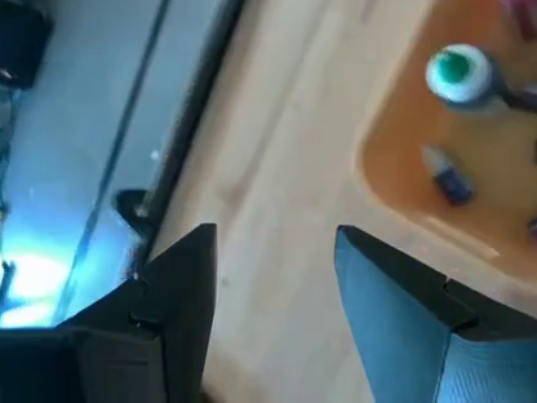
**To slide the tray located at [489, 144] away from the centre of the photo, which side of it should you push on, right or left?**
left

**With sorted(objs, key=lambda o: -o.x), would the tray located at [489, 144] appear before or after a detection at the image's centre column?**
before

